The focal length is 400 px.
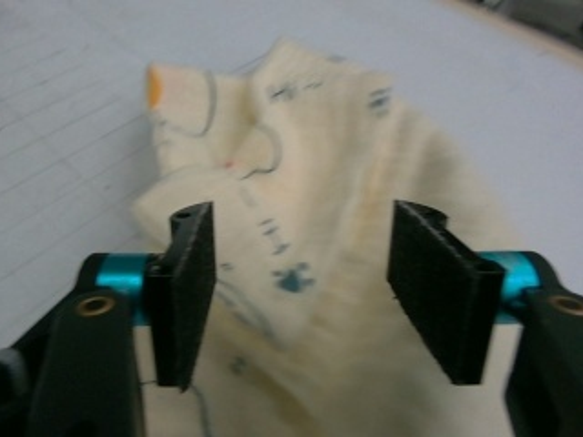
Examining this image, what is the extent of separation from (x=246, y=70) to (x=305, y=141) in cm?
7.9

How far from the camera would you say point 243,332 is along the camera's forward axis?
146 mm

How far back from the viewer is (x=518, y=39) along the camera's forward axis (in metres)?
0.318

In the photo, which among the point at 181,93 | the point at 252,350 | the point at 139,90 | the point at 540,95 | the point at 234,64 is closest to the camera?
the point at 252,350

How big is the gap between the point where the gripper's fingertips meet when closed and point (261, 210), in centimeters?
4.3

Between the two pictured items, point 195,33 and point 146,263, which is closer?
point 146,263

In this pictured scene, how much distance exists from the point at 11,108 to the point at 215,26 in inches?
5.54

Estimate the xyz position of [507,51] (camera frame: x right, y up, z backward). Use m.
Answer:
(0.159, 0.123, -0.303)

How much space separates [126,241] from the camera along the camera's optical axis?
0.539 feet

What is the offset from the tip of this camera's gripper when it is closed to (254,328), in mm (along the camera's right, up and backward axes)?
(-14, -32, -32)

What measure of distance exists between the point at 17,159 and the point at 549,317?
21.1 centimetres

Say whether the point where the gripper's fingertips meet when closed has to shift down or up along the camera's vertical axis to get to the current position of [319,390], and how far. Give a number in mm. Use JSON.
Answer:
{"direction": "down", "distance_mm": 53}

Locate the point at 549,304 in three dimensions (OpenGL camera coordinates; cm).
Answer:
(4.2, -1.4, -6.8)

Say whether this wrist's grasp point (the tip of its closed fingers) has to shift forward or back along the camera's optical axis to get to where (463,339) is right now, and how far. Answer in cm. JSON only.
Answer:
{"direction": "back", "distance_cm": 3.9}

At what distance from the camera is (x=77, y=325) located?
0.058m

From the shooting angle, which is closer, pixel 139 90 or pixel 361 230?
pixel 361 230

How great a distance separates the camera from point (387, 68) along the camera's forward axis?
269 millimetres

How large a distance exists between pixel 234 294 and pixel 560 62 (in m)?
0.307

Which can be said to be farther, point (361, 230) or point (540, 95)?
point (540, 95)

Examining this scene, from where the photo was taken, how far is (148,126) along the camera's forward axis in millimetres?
204

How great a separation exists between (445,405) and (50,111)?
228 millimetres

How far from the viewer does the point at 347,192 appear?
185 millimetres

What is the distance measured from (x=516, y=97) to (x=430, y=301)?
0.243 m

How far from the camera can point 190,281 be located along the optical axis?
76 millimetres

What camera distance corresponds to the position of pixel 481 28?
31.9 cm

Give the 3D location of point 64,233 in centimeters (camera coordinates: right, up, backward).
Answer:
(-9.7, -0.7, -16.1)

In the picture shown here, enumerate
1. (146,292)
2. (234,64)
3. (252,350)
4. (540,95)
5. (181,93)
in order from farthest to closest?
1. (540,95)
2. (234,64)
3. (181,93)
4. (252,350)
5. (146,292)
